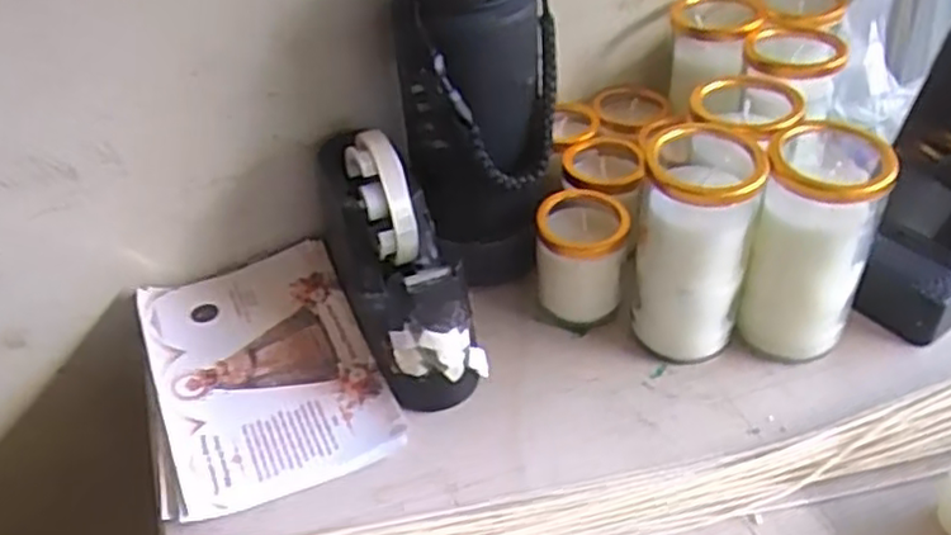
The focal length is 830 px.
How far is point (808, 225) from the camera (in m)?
0.479
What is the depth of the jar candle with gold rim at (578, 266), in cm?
56.5
